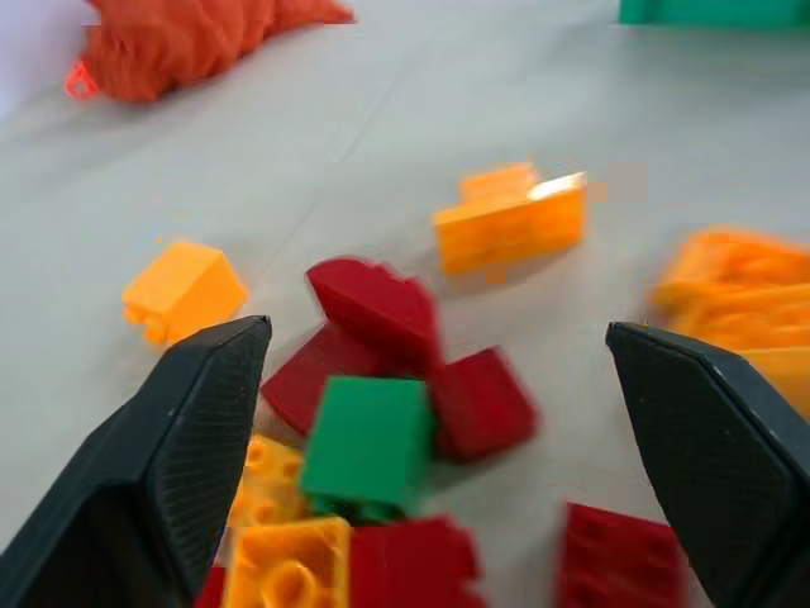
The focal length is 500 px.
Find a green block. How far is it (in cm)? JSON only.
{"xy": [368, 443], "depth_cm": 14.3}
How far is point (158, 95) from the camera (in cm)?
50.2
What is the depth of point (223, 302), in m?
0.229
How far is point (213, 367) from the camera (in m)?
0.073
